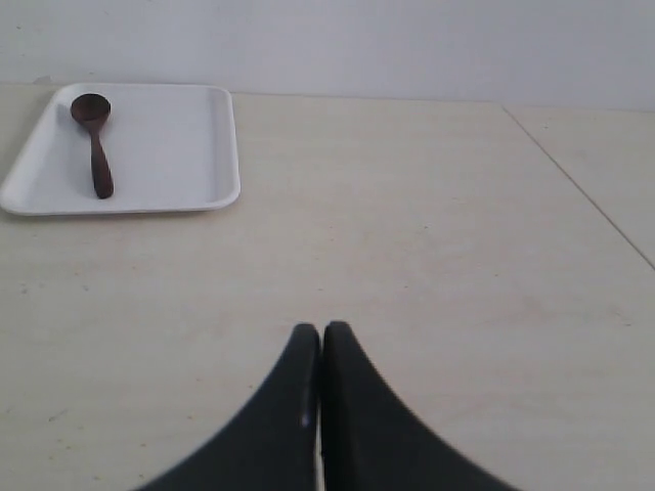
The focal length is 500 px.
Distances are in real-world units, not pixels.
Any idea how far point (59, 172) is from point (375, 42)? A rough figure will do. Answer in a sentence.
I'd say 39 centimeters.

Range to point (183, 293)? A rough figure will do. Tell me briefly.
36 centimeters from the camera.

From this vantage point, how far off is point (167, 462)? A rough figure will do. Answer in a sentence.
Point (167, 462) sits about 27 centimeters away.

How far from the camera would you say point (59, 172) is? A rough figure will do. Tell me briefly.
Maybe 47 centimeters.

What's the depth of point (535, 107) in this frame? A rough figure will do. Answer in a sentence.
That's 71 centimeters.

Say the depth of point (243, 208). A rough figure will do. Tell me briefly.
45 centimeters.

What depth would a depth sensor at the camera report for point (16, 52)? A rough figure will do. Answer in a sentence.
I'd say 59 centimeters.

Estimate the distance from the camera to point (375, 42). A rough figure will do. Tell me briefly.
Looks like 63 centimeters.

